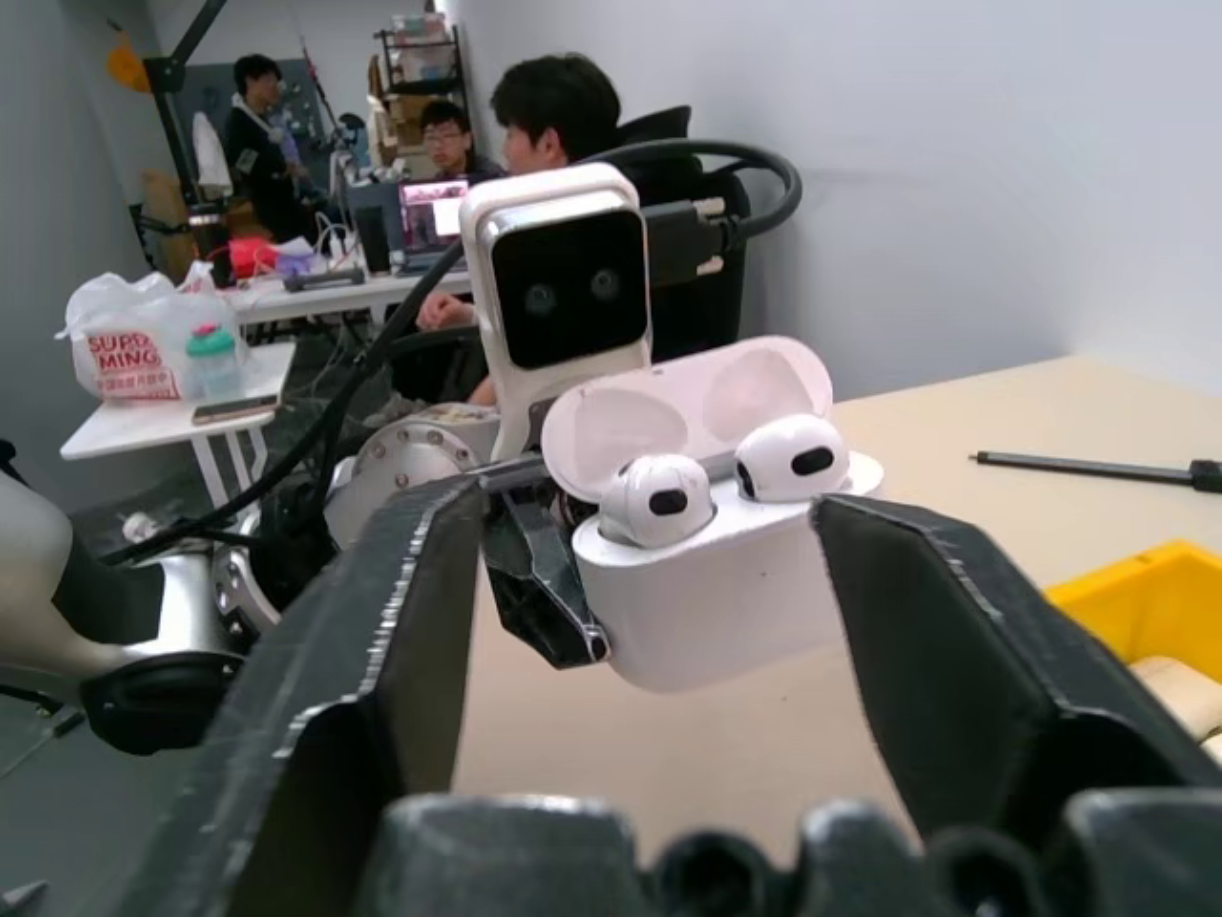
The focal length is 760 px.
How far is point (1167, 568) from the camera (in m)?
0.35
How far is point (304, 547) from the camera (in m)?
0.30
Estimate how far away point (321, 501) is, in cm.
29.5
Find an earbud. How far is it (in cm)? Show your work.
Location: (795, 459)
Endpoints: (737, 458), (848, 458)
Apparent size = 848 − 737 = 111 px
True size ≈ 2.1 cm
Distance from the camera = focal length × true size ÷ apparent size = 760 × 2.1 ÷ 111 = 14.4 cm
